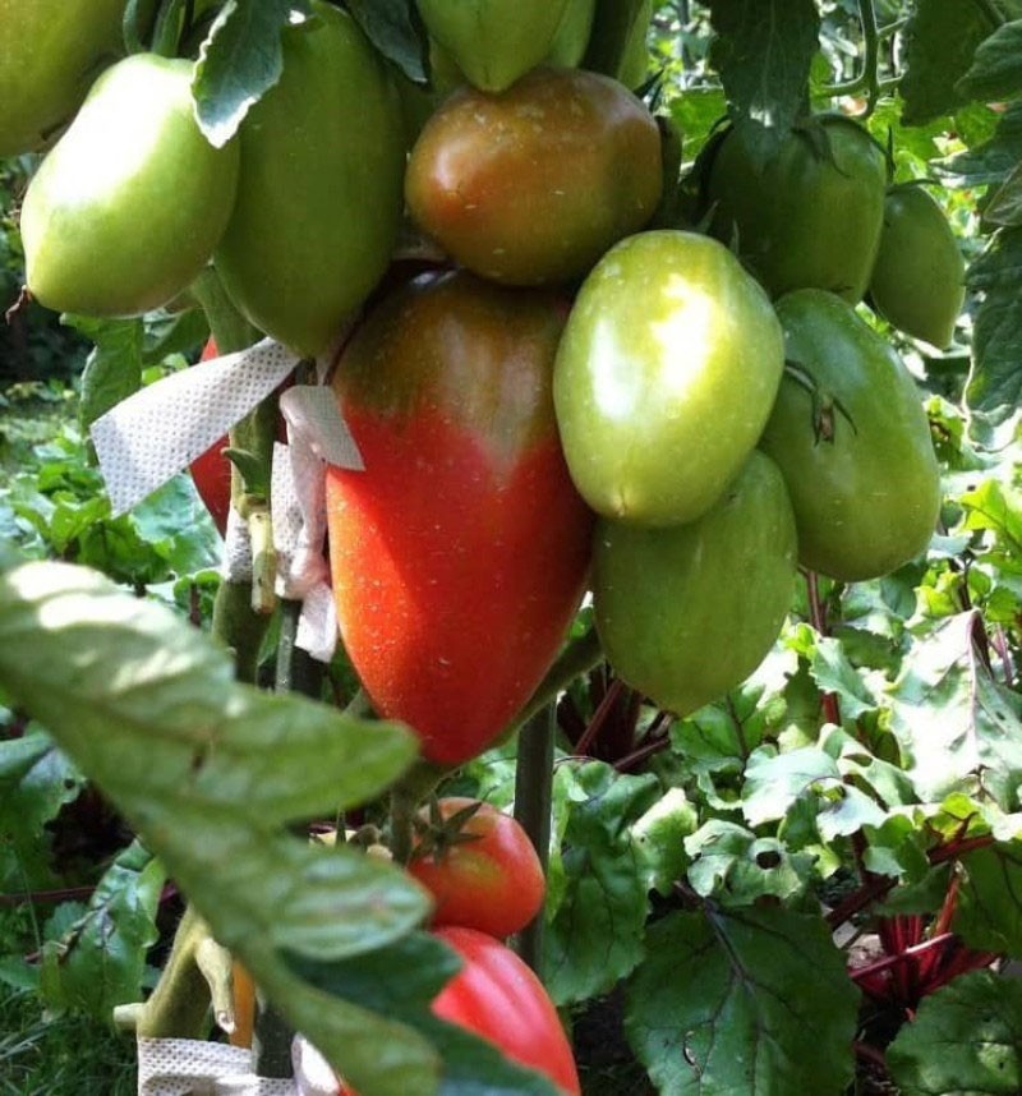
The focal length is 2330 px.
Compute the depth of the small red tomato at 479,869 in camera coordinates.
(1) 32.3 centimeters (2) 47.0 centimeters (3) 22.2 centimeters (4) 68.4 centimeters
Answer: 4
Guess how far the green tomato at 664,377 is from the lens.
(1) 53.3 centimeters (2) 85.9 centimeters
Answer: 1
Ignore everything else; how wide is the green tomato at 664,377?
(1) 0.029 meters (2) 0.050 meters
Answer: 2
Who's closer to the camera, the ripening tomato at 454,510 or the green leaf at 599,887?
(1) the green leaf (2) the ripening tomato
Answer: 2
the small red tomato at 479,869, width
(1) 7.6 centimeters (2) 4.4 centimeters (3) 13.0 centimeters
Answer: 2
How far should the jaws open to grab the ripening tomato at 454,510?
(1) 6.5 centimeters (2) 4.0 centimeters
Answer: 1
